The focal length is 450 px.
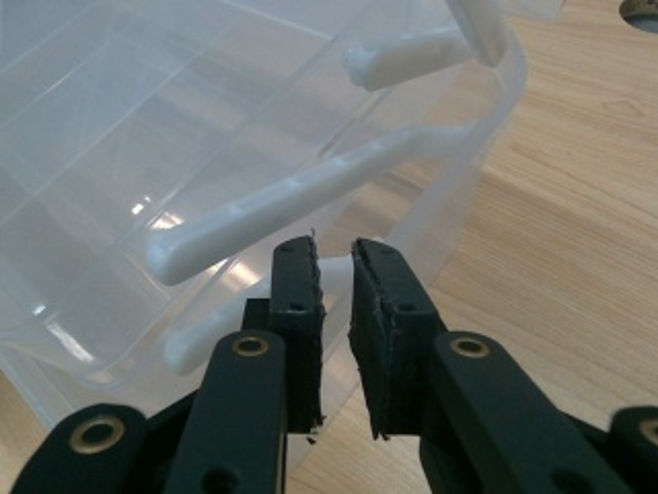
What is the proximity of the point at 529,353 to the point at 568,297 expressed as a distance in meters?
0.034

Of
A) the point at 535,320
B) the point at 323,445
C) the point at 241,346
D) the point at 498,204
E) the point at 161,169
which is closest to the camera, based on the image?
the point at 241,346

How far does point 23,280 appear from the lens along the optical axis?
0.809 feet

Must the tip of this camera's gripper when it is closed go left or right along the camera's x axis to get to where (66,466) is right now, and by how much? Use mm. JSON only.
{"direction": "left", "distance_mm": 31}

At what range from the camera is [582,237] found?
0.748 ft

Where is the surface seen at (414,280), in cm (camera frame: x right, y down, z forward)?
(1.7, 0.7, 8.9)

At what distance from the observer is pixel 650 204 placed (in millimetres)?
234

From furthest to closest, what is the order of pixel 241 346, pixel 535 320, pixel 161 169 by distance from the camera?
pixel 161 169
pixel 535 320
pixel 241 346

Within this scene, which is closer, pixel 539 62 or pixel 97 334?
pixel 97 334

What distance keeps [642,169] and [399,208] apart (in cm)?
12.7

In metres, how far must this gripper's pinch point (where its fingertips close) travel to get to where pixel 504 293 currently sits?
0.133

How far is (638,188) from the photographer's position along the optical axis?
24.0 cm

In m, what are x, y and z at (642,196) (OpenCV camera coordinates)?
(0.158, -0.026, 0.237)

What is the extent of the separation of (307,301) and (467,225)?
0.571 feet

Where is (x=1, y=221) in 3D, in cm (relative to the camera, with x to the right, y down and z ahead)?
(-21.2, -1.7, 27.1)

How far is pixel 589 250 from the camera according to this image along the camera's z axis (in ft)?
0.735

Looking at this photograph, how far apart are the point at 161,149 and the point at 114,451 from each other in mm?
268

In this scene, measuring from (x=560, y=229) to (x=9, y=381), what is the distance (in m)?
0.290

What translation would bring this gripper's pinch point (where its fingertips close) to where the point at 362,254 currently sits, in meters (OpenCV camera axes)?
(0.008, -0.007, -0.006)

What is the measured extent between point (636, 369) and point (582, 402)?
2.8 cm

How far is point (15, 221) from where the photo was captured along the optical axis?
270 millimetres

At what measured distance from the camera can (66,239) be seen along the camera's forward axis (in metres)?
0.260

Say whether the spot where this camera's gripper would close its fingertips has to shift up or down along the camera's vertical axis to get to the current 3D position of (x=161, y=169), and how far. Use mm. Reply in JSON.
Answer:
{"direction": "up", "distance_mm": 58}

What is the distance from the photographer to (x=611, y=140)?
25.7 cm

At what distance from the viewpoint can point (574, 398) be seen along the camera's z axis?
190 mm

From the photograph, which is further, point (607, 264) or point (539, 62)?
point (539, 62)

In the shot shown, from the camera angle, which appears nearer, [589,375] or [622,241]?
[589,375]
